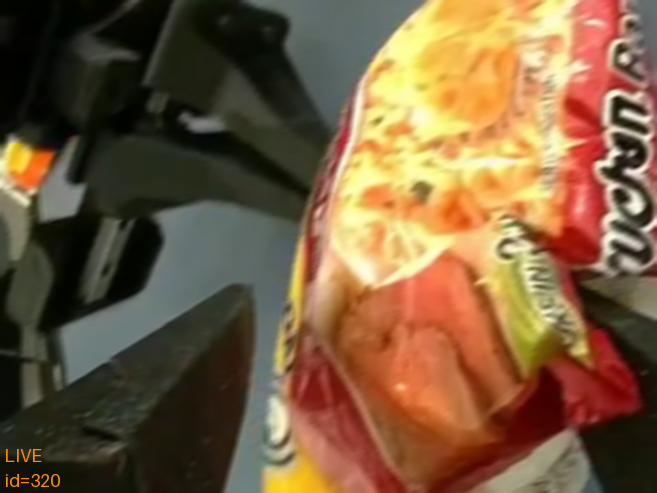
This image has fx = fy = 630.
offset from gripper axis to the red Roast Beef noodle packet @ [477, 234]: 8 mm right; 18 mm up
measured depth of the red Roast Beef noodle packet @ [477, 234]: 97 mm
